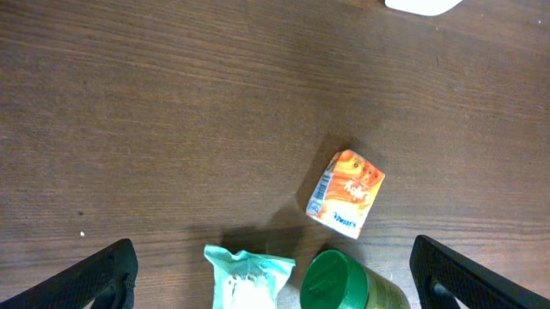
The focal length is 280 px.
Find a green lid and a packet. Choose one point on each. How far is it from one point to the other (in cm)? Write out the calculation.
Green lid: at (335, 287), depth ≈ 23.9 cm
Packet: at (348, 185), depth ≈ 27.3 cm
Gap in the image plane ≈ 8.6 cm
Depth gap = 27.3 − 23.9 = 3.4 cm
Distance = √(gap in the image plane² + depth gap²) = √(8.6² + 3.4²) = 9.2 cm
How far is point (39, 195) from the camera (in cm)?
21.5
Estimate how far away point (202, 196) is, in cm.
25.5
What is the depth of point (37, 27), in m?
0.22
